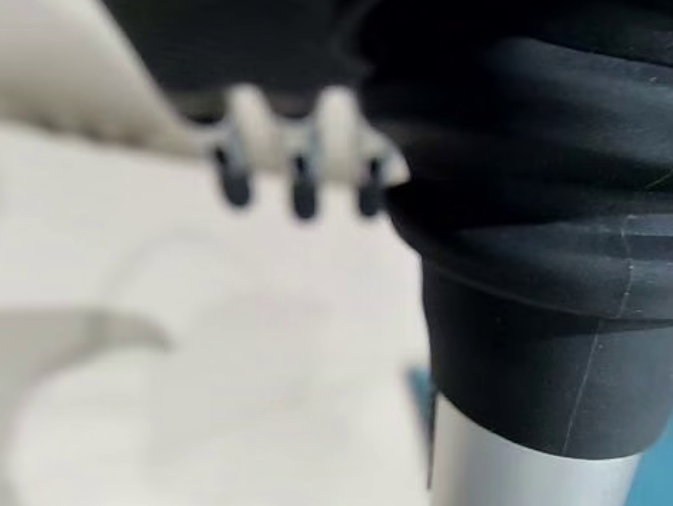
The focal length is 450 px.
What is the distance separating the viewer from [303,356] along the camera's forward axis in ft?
1.353

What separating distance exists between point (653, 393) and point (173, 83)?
0.130m

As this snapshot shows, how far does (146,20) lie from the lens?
4.01 inches

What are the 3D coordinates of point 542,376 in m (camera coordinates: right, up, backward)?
(0.038, -0.023, -0.079)

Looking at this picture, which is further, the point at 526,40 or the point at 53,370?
the point at 53,370

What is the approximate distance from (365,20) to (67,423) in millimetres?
336

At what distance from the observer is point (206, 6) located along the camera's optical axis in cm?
9.6

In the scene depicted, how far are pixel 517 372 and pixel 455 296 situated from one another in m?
0.018

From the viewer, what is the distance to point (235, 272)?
1.340ft

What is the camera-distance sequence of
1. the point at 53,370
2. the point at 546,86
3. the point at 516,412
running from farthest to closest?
the point at 53,370
the point at 516,412
the point at 546,86

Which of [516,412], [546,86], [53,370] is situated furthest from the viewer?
[53,370]

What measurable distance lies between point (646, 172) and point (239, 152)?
130 mm

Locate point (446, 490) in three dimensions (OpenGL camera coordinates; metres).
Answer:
(0.030, -0.065, -0.116)

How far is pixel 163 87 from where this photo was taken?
124mm

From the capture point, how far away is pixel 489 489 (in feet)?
0.296

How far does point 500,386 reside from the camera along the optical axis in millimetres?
84

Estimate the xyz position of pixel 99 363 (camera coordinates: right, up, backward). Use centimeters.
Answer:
(-17.3, -8.2, -33.0)

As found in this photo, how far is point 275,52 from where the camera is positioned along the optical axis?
0.108m

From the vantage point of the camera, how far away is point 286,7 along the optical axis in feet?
0.310

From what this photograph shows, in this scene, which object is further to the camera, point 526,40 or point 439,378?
point 439,378

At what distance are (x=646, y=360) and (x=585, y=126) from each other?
4.6 cm

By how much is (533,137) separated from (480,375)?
0.153ft

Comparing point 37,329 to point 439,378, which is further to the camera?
point 37,329
